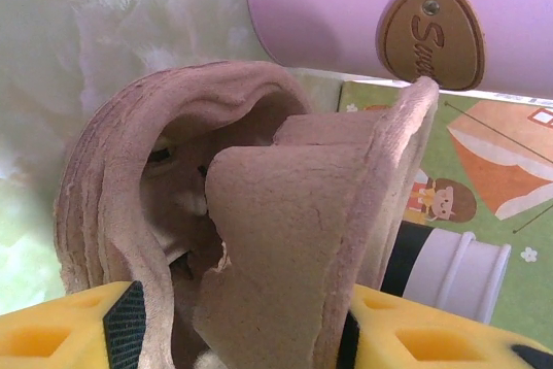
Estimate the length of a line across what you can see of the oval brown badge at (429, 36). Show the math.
Physical size ≈ 3.7 cm
Endpoints: (377, 36), (481, 36)
Size in the image = 481 − 377 = 104 px
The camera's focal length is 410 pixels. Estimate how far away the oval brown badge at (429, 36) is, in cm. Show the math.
Depth = focal length × physical size / size in the image = 410 × 3.7 / 104 = 14.6 cm
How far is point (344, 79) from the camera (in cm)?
30.5
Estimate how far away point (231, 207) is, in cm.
9.6
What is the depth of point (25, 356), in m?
0.07
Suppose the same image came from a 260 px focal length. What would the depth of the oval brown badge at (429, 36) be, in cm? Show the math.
Depth = focal length × physical size / size in the image = 260 × 3.7 / 104 = 9.2 cm
